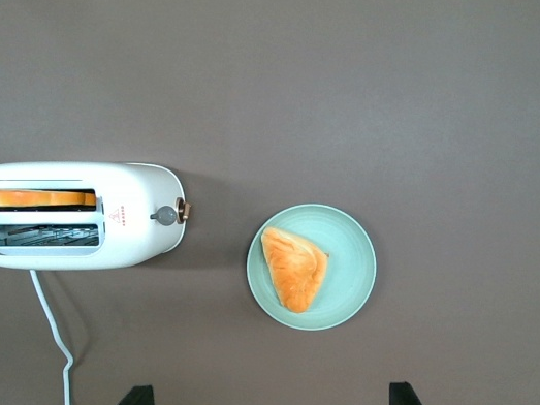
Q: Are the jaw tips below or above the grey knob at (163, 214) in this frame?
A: In the frame, the jaw tips are below the grey knob at (163, 214).
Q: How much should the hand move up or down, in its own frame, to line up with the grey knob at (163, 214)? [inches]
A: It's 1.8 inches up in the gripper's frame.
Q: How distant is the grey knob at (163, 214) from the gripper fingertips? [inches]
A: 14.7 inches from the fingertips.
